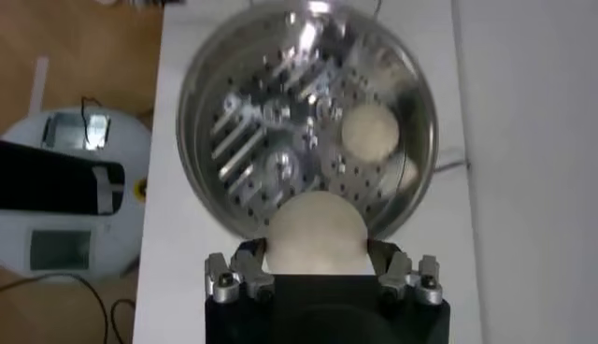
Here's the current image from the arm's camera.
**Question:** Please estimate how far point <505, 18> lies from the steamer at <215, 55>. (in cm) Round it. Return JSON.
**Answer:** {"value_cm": 51}

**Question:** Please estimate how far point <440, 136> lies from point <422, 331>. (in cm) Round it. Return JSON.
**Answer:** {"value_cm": 52}

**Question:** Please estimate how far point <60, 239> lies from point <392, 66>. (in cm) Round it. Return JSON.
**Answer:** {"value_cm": 106}

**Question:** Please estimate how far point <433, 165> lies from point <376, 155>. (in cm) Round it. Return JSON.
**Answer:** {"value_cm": 7}

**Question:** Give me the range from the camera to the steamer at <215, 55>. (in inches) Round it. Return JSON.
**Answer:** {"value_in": 14}

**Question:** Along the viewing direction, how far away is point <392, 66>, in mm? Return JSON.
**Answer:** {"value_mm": 388}

